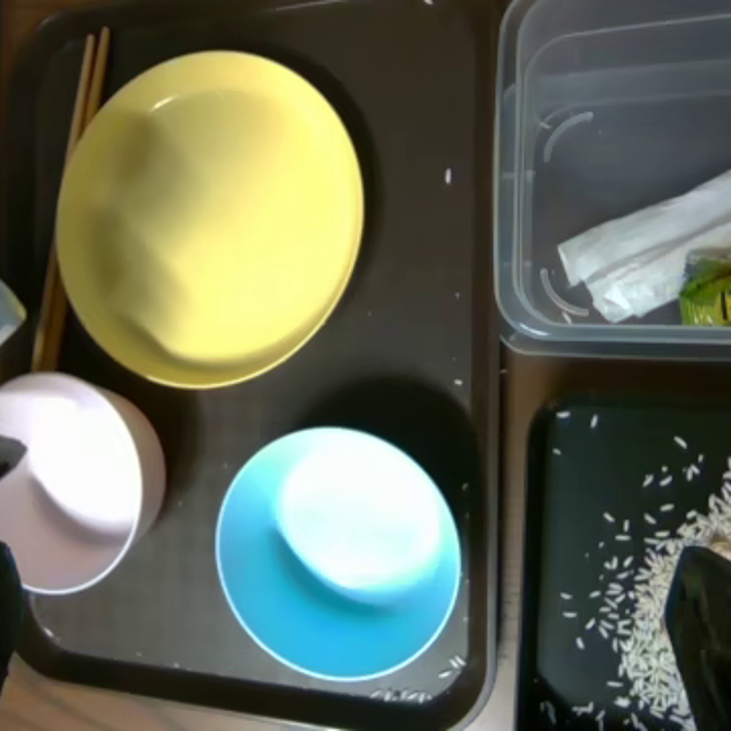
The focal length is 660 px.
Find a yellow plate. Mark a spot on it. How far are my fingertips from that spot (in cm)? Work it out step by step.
Where the fingertips would meet: pixel (333, 604), depth ≈ 9.5 cm
Yellow plate: pixel (212, 185), depth ≈ 38.0 cm
Forward = object depth − fingertip depth = 38.0 − 9.5 = 28.5 cm
Right of the fingertips ≈ -7.1 cm
Down from the fingertips ≈ -13.7 cm
Straight-line distance = √(forward² + right² + down²) = √(28.5² + (-7.1)² + (-13.7)²) = 32.4 cm
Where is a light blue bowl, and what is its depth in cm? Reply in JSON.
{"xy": [338, 638], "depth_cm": 33.4}
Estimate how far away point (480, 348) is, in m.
0.34
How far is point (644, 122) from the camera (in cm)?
31.8
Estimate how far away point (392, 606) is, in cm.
34.4
